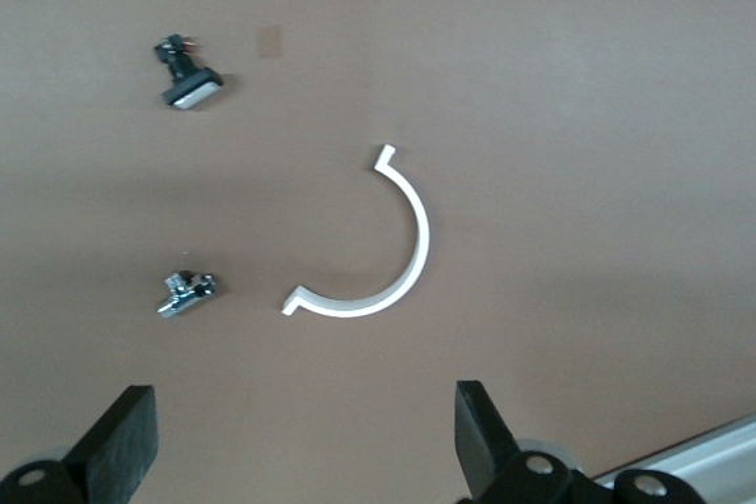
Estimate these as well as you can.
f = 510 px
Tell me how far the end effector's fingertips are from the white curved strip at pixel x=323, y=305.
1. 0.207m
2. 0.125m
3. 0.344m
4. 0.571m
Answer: 3
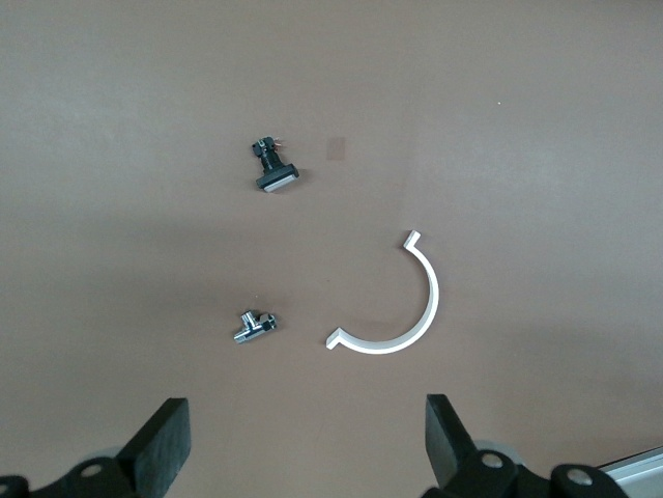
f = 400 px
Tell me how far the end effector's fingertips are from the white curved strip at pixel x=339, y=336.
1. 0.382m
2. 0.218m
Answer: 1
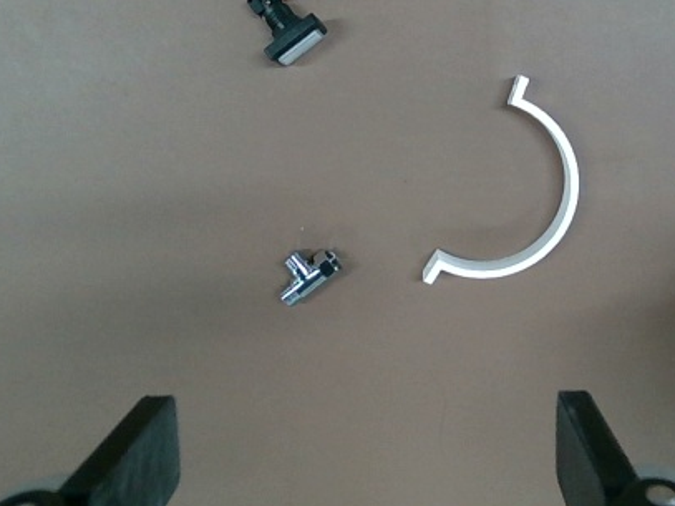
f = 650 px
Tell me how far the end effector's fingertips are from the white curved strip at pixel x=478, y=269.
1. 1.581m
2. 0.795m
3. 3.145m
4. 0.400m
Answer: 4
